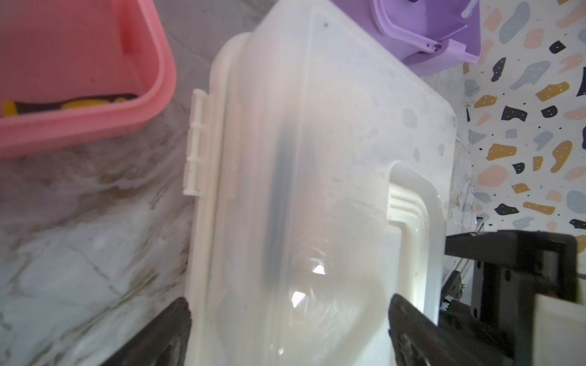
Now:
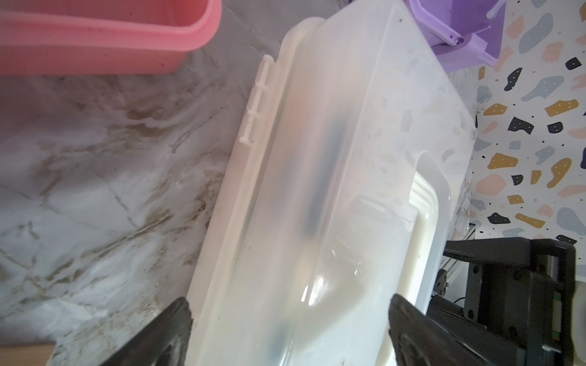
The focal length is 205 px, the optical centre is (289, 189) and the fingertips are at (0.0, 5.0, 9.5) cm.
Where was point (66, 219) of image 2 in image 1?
[41, 302]
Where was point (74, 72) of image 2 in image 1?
[37, 149]
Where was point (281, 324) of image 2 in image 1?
out of view
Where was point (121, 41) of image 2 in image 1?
[68, 129]
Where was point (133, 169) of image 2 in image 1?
[110, 234]
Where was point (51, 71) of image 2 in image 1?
[10, 155]
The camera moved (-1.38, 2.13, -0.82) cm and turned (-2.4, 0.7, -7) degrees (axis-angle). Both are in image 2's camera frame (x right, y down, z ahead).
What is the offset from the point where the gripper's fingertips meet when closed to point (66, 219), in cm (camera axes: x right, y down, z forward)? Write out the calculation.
Same point in image 1: (41, 302)
Lens distortion: small, but non-square pixels can throw off triangulation
Depth ≈ 13.1 cm
Right of the camera = (x - centre x) × depth / focal length = (66 - 289) × 13.1 / 205 = -14.3 cm
Down from the camera = (y - centre y) × depth / focal length = (219 - 189) × 13.1 / 205 = 1.9 cm
Offset = (right, down, depth) - fingertips = (-14.3, 1.9, 13.1) - (0.0, 5.0, 9.5) = (-14.3, -3.1, 3.6) cm
Between the fingers? no
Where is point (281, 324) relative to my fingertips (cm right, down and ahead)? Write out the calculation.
Same point in image 1: out of view, so can't triangulate
Depth ≈ 9.3 cm
Right of the camera ≈ -0.4 cm
Down from the camera ≈ 5.8 cm
Offset = (right, down, depth) - fingertips = (-0.4, 5.8, 9.3) - (0.0, 5.0, 9.5) = (-0.4, 0.8, -0.2) cm
Between the fingers? yes
